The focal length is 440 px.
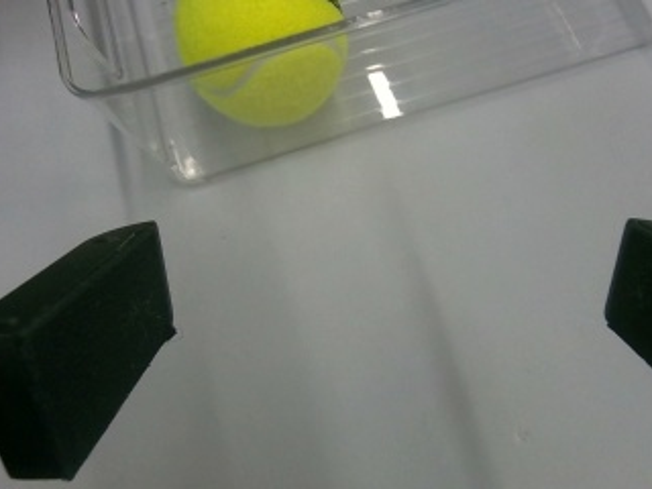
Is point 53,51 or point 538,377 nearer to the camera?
point 538,377

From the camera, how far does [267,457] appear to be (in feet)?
0.585

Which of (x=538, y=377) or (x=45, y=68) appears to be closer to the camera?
(x=538, y=377)

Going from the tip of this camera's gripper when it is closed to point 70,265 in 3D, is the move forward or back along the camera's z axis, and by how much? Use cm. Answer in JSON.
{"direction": "back", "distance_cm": 3.7}

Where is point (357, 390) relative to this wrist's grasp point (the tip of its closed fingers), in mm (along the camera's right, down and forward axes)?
(-3, 54, 71)

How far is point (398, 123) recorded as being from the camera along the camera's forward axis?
21.3 centimetres

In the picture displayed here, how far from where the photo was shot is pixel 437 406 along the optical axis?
0.584 feet

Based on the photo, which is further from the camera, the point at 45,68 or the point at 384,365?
the point at 45,68

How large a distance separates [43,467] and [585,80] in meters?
0.251

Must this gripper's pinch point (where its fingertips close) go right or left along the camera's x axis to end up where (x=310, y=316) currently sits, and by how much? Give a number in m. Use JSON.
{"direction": "left", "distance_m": 0.023}

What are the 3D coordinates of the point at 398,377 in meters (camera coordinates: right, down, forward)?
(0.030, 0.055, 0.182)

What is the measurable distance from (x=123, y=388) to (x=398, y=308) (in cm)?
13.1

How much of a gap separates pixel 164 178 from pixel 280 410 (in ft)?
0.390

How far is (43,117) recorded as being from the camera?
0.228 m

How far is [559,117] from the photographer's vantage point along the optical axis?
0.207 metres

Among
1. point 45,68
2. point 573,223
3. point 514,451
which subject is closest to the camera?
point 514,451

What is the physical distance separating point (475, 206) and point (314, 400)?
0.111 metres

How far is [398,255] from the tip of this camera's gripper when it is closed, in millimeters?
86

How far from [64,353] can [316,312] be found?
0.437 feet

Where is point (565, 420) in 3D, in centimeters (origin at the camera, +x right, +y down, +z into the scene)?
(9.7, 7.2, 17.3)

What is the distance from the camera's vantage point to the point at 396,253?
19.6 centimetres

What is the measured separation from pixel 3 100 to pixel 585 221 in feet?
0.949

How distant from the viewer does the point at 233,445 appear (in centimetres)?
18.1

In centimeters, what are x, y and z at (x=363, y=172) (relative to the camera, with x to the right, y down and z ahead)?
(1.8, -3.4, 20.8)

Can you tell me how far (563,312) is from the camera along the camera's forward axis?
18.4cm

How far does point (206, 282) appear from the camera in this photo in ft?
0.654

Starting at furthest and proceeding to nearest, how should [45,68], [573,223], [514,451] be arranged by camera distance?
[45,68] > [573,223] > [514,451]
